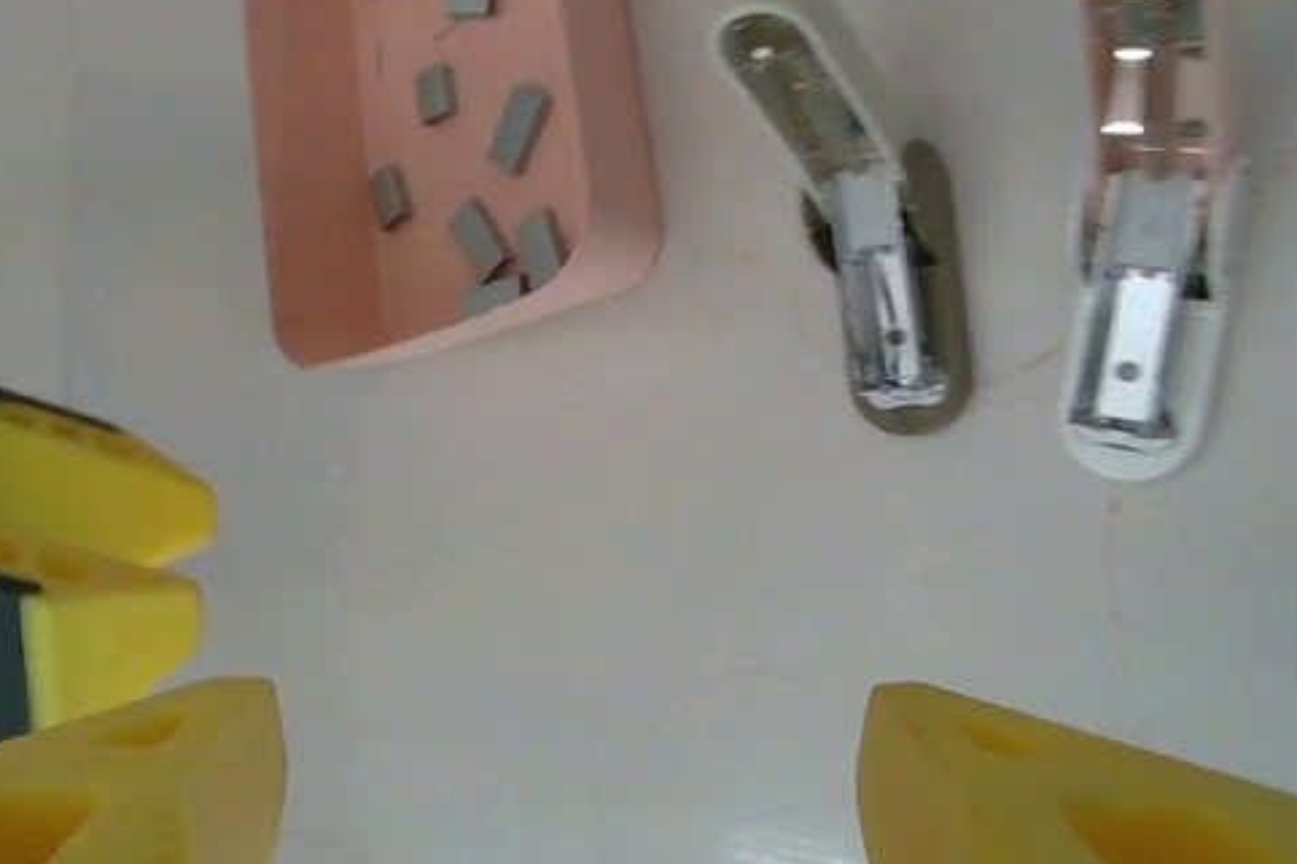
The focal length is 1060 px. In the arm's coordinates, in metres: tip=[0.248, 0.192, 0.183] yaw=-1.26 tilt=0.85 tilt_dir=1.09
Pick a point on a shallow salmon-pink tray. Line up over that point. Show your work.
Shallow salmon-pink tray: at (294, 138)
Spot straight below the gripper: (1071, 571)
Gap right in the image ~ -0.233 m
Gap up in the image ~ 0.132 m
Image right, in the arm's axes = (cos(yaw), sin(yaw)) = (cos(-1.26), sin(-1.26)) = (0.306, -0.952)
Image up, in the arm's axes = (-sin(yaw), cos(yaw)) = (0.952, 0.306)
Move = gap right * image right + gap up * image up = -0.233 * (0.306, -0.952) + 0.132 * (0.952, 0.306) = (0.054, 0.262) m
New position = tip + move = (0.248, 0.192) + (0.054, 0.262) = (0.302, 0.454) m
Length of the move = sqrt(0.054**2 + 0.262**2) = 0.268 m
Lined up before moving (within 0.02 m)? 0.268 >= 0.02, so no
